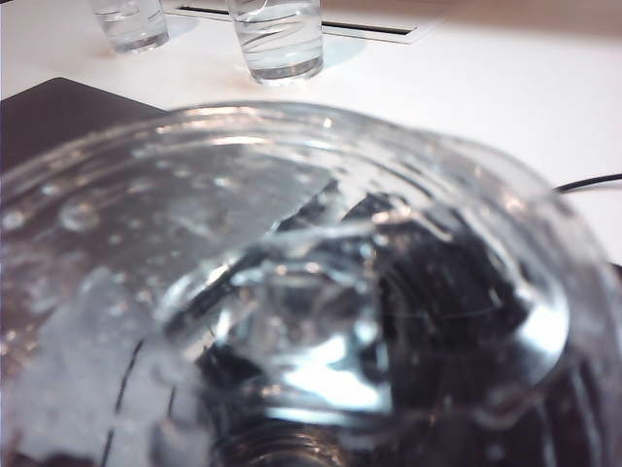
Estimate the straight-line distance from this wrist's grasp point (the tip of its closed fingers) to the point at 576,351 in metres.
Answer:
0.103

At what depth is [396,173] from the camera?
0.771 feet

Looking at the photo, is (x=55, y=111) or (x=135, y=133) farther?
(x=55, y=111)

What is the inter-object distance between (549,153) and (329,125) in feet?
0.432

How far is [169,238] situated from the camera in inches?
8.12

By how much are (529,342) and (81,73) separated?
49.4 centimetres

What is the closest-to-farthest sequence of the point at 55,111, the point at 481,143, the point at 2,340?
the point at 2,340 < the point at 481,143 < the point at 55,111

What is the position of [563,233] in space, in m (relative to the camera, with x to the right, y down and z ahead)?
(0.106, 0.000, 0.192)

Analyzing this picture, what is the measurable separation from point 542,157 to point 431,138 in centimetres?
6.2

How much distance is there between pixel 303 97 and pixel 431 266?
20.8 centimetres

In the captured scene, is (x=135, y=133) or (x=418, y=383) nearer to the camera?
(x=418, y=383)

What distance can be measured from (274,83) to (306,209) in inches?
7.49

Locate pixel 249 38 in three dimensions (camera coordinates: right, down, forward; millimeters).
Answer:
(-52, -150, 344)

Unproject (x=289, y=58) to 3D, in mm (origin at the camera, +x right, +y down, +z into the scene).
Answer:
(-22, -137, 350)

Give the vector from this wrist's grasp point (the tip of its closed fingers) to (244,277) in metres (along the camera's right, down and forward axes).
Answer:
(-0.021, -0.018, 0.086)

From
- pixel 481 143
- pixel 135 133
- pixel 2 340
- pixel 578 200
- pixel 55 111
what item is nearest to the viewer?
pixel 2 340

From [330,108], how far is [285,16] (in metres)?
0.081

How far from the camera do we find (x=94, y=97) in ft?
1.142

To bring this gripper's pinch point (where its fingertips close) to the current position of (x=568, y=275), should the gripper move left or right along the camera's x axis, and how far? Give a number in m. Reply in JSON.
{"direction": "right", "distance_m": 0.104}

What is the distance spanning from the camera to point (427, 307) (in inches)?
6.43

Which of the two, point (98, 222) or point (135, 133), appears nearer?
point (98, 222)

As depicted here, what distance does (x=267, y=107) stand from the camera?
1.067ft

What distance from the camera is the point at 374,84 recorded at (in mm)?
337

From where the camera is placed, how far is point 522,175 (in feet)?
0.747

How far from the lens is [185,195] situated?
22.6 centimetres

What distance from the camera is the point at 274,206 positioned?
0.215 m
